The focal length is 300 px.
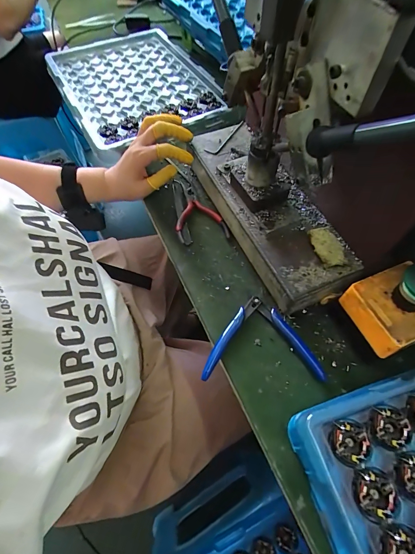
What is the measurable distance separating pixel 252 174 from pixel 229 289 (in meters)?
0.136

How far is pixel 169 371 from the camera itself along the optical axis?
0.498 metres

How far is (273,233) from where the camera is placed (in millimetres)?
341

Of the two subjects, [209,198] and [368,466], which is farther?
[209,198]

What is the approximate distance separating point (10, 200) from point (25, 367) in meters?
0.153

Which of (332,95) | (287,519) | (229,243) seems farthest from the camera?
(287,519)

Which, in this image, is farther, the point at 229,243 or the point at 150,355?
the point at 150,355

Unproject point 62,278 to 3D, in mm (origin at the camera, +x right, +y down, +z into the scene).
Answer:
(-134, 1, 274)

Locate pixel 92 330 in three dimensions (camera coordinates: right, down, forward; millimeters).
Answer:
(-108, 50, 280)

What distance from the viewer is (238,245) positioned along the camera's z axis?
1.305ft

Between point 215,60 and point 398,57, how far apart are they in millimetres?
520

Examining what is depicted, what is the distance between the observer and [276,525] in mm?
448

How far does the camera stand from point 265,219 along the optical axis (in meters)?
0.343

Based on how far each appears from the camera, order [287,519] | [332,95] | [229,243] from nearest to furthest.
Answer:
[332,95] < [229,243] < [287,519]

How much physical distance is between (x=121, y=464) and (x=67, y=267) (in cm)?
31.1

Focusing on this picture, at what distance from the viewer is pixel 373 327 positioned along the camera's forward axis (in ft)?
0.927

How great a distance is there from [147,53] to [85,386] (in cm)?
75.3

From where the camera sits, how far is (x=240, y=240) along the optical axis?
38.0 cm

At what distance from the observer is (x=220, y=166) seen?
1.287ft

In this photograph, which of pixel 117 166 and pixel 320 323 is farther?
pixel 117 166

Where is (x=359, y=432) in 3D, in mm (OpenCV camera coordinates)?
(132, 135, 257)

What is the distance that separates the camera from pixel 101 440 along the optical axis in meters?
0.253

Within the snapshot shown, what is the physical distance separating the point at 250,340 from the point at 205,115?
1.367ft
